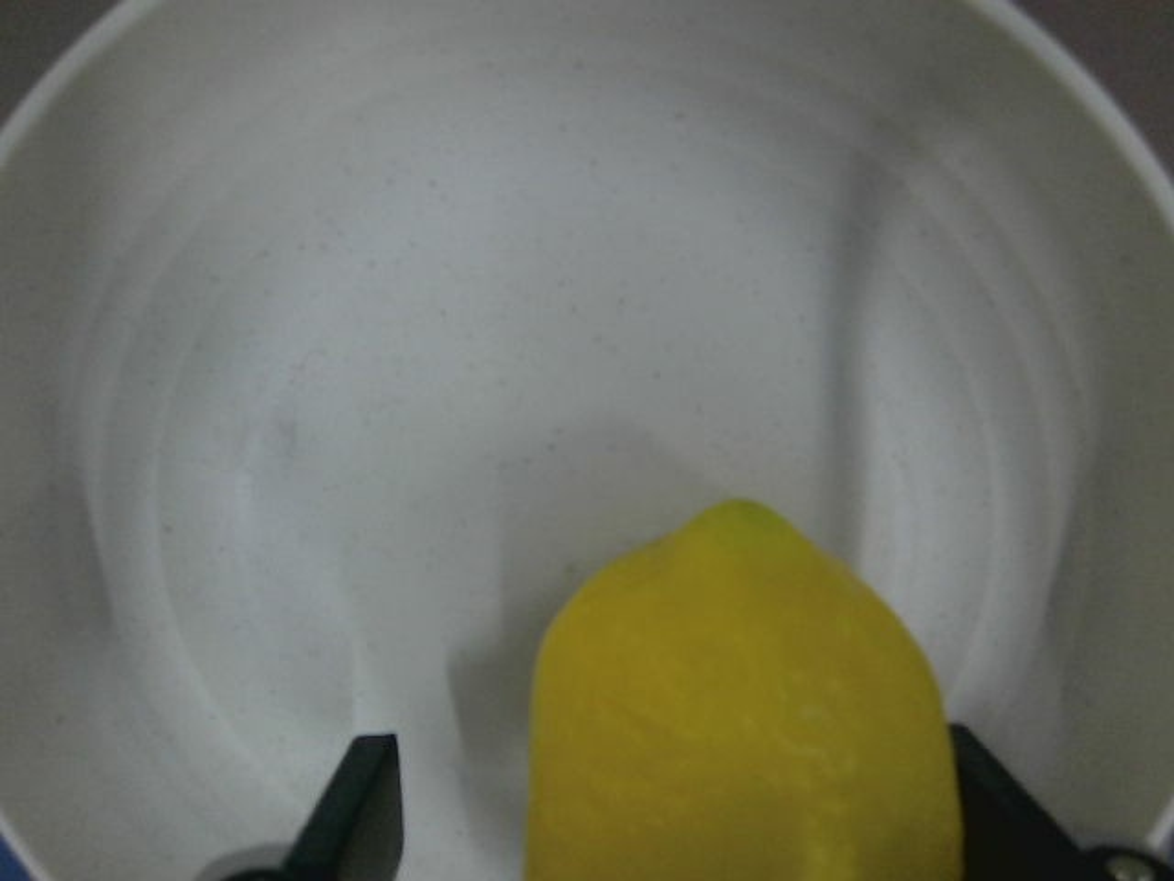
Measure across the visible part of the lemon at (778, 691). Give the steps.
Actual span ≈ 5.2 cm
Opposite edges: (534, 691), (938, 691)
Span in pixels = 938 - 534 = 404 px
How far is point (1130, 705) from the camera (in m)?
0.134
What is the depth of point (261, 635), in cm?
15.4
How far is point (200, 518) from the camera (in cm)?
14.8
